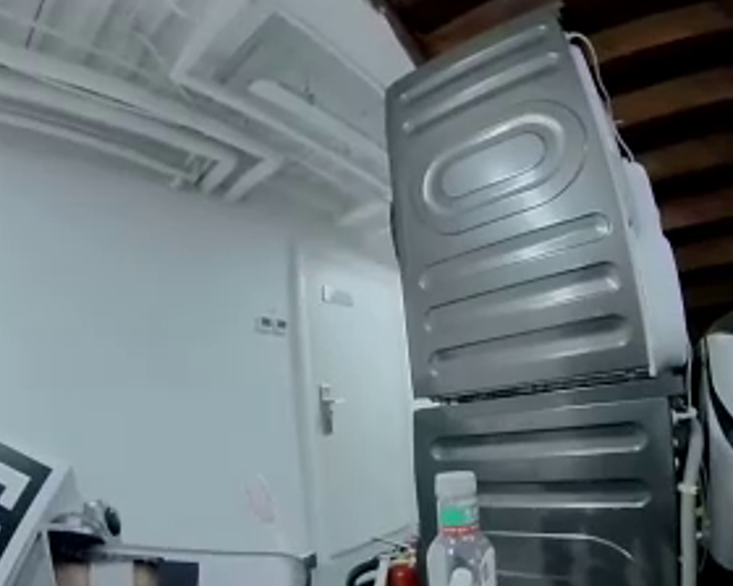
The point at (475, 239) appears at a camera distance of 0.79m.
The point at (708, 412) appears at a camera distance of 0.97m.
The point at (176, 294) appears at a camera distance of 2.01m.
The point at (645, 283) appears at a camera distance of 0.57m.
The point at (181, 495) appears at a camera distance of 1.66m.
The point at (687, 249) appears at a camera distance of 1.75m.
